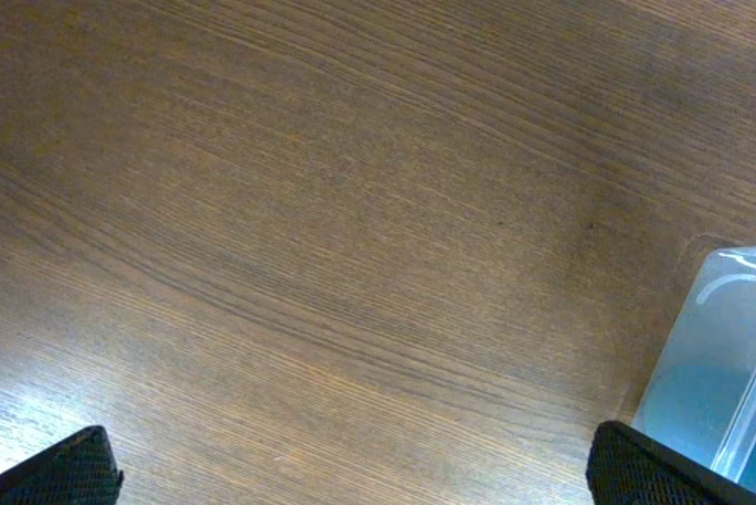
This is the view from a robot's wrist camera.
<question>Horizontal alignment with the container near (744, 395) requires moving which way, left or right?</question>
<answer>Right.</answer>
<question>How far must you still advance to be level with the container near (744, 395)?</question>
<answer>About 0.098 metres.</answer>
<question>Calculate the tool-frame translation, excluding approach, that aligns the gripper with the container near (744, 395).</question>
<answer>0.169 metres to the right and 0.069 metres down.</answer>
